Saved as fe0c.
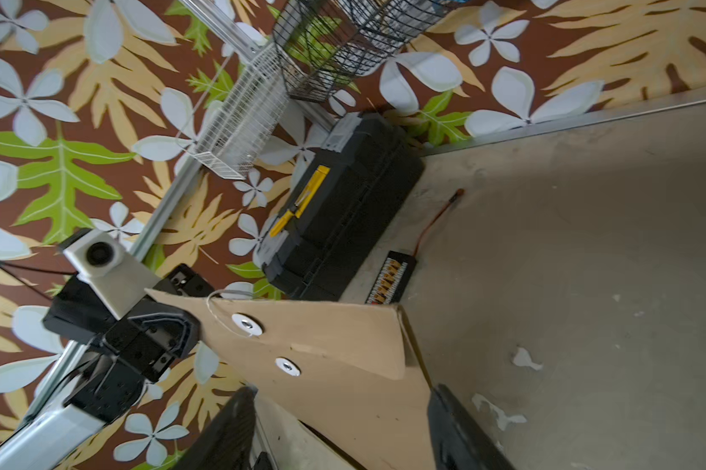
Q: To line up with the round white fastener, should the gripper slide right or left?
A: left
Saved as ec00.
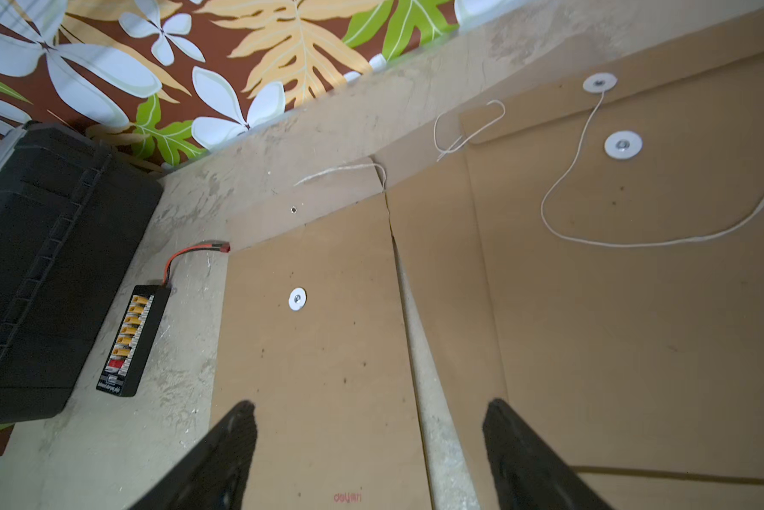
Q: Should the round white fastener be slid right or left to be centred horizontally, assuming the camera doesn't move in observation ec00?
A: left
